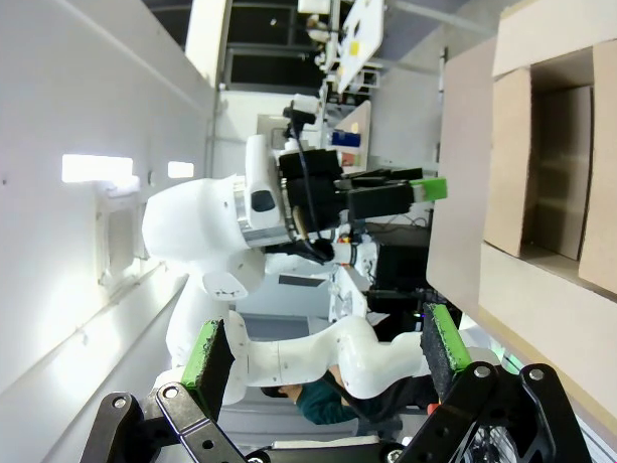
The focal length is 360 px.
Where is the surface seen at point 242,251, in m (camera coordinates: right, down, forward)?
(-0.078, 0.023, 0.428)

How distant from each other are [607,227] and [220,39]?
5.239 metres

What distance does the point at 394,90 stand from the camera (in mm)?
3800

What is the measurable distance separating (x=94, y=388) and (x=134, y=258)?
117.6 cm

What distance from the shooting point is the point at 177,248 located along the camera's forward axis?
401mm

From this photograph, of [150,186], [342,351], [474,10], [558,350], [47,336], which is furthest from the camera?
[150,186]

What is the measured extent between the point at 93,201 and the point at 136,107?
0.975 meters

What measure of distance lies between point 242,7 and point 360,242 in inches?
180.88

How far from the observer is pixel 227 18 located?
15.127 feet

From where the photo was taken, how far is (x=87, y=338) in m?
2.120

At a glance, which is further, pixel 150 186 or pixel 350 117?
pixel 150 186

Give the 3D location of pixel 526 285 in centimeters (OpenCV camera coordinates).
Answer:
(27.3, 6.7, 40.0)

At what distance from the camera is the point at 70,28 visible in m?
1.645

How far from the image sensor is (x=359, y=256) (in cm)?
200.4

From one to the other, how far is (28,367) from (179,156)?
2850 millimetres

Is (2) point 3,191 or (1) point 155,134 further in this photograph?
(1) point 155,134

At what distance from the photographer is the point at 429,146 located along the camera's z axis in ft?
9.296

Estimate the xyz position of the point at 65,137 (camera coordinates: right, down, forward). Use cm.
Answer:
(-146.7, -57.4, 183.7)

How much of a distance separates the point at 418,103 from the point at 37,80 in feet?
9.639

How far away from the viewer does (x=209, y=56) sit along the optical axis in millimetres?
4527

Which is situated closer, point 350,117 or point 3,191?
point 3,191

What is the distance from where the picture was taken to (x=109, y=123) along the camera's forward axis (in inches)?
91.62

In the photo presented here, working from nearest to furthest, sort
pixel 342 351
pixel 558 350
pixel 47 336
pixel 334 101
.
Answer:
pixel 558 350 < pixel 342 351 < pixel 47 336 < pixel 334 101
